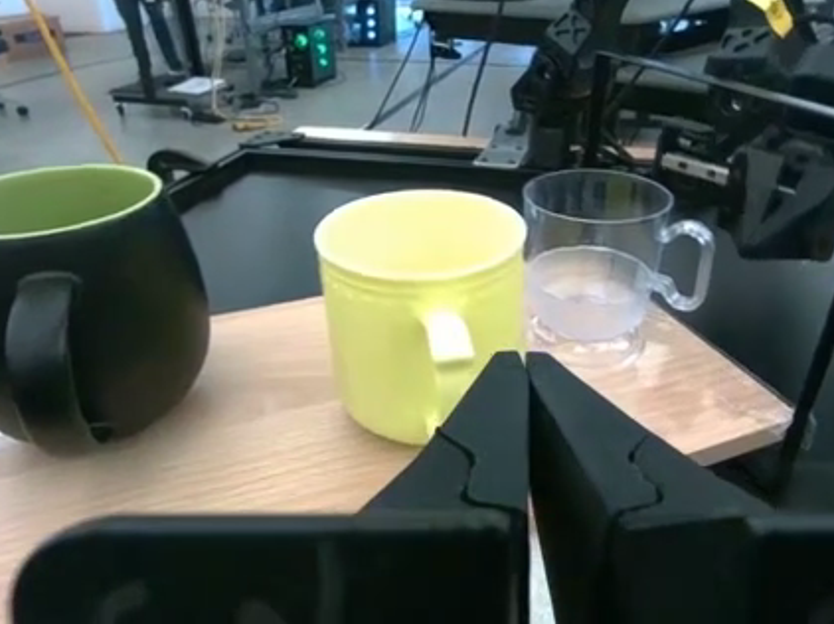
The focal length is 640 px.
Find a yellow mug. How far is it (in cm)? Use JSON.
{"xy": [417, 247], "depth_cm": 30.6}
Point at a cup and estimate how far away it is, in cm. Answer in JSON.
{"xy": [62, 291], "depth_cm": 22.9}
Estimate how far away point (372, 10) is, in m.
5.317
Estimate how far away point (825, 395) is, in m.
0.378
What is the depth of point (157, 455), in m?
0.282
